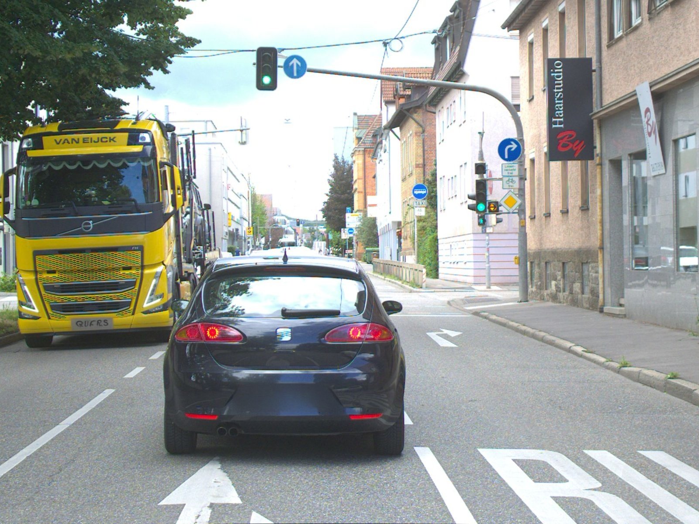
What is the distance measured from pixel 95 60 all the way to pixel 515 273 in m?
28.6

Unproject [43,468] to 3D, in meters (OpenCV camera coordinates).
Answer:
(-2.17, 1.46, 10.59)

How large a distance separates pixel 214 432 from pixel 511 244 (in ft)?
140

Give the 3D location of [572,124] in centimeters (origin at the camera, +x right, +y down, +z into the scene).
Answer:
(436, -267, 2935)

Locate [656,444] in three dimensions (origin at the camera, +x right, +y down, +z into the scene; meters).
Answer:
(2.48, 1.47, 12.15)

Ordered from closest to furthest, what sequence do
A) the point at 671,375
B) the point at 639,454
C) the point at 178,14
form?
the point at 639,454 < the point at 671,375 < the point at 178,14

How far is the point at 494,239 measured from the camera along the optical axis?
5205cm

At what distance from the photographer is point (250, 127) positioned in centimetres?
5328

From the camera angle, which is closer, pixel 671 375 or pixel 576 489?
pixel 576 489

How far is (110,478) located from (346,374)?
1.70 metres

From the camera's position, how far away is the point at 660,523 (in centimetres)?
855

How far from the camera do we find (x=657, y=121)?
24.9 meters

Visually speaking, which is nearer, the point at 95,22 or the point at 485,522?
the point at 485,522

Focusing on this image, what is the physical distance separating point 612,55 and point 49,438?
1908 cm

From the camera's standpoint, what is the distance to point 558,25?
1407 inches

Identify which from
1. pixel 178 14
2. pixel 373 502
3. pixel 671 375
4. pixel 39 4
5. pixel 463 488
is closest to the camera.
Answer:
pixel 373 502

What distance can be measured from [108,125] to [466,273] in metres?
32.3

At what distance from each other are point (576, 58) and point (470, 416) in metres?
21.1

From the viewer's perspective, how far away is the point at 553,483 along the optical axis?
9.88 metres

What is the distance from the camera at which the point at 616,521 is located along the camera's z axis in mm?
8570

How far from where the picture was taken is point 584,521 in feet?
28.1

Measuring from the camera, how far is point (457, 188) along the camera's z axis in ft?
205

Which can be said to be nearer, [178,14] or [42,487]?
[42,487]
